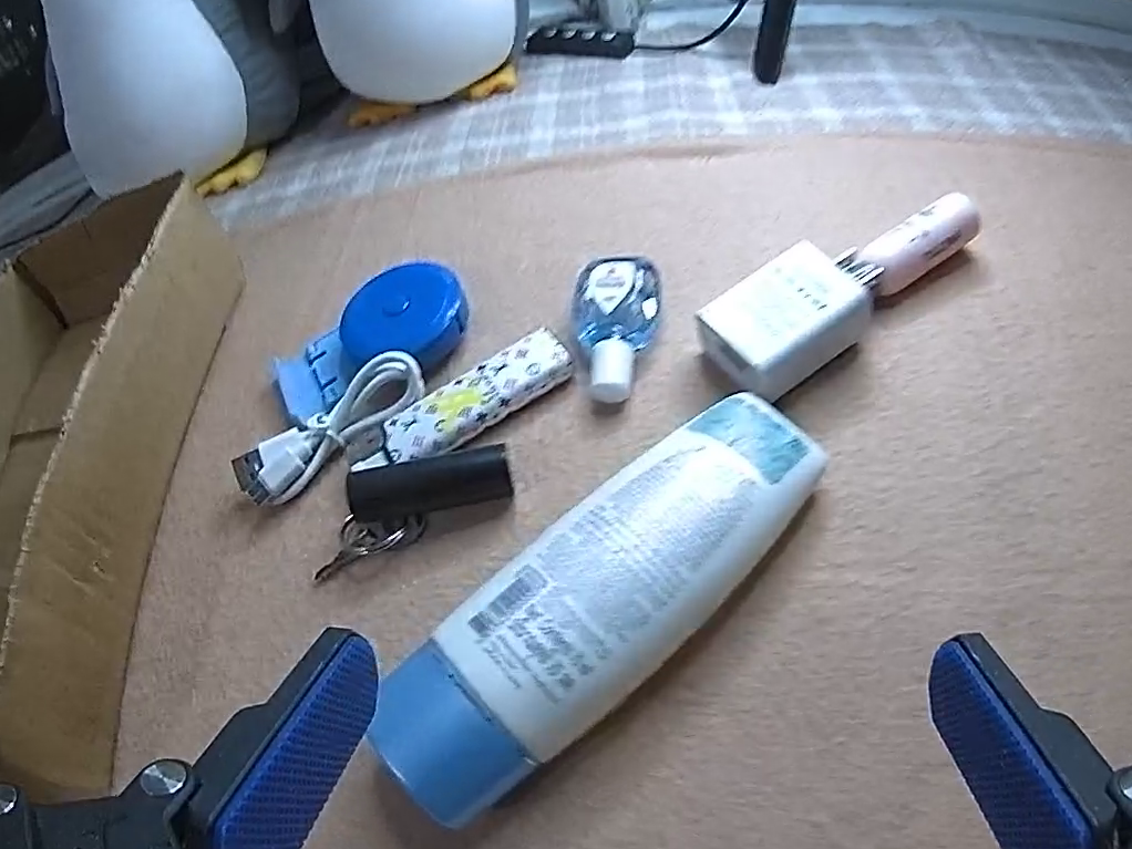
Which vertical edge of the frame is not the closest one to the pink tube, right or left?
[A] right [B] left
[B]
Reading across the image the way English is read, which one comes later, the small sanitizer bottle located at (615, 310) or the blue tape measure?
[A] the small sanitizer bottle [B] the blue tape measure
[A]
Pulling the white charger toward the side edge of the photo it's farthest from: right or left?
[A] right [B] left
[B]
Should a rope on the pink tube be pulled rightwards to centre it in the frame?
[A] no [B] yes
[A]
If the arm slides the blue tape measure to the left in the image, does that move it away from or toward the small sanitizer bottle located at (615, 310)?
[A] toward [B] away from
[B]
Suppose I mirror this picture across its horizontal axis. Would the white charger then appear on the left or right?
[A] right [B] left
[A]
